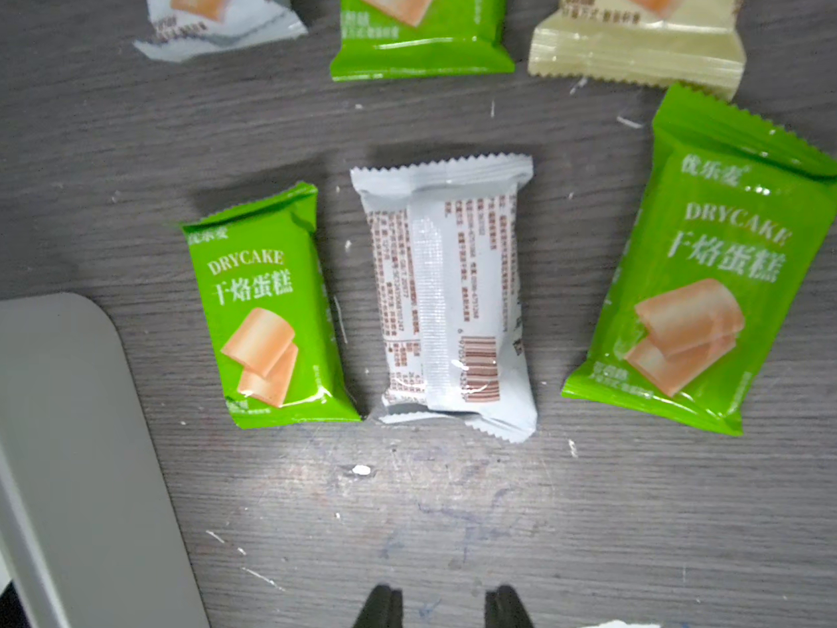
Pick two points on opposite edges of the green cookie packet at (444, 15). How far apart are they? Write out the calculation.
Physical size ≈ 4.5 cm
Endpoints: (341, 15), (504, 15)
Size in pixels = 504 − 341 = 163 px
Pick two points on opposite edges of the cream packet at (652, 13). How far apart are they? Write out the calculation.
Physical size ≈ 4.3 cm
Endpoints: (560, 1), (735, 24)
Size in pixels = √((735 − 560)² + (24 − 1)²) = 177 px
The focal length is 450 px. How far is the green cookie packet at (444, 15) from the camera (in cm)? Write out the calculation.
Depth = focal length × physical size / size in pixels = 450 × 4.5 / 163 = 12.4 cm
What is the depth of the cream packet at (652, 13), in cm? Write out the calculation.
Depth = focal length × physical size / size in pixels = 450 × 4.3 / 177 = 10.9 cm
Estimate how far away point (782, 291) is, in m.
0.121
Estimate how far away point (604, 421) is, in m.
0.153
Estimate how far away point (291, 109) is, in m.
0.150
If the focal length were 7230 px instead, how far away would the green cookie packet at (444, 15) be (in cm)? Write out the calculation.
Depth = focal length × physical size / size in pixels = 7230 × 4.5 / 163 = 199.6 cm
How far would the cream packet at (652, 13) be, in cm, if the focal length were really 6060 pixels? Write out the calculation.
Depth = focal length × physical size / size in pixels = 6060 × 4.3 / 177 = 147.2 cm
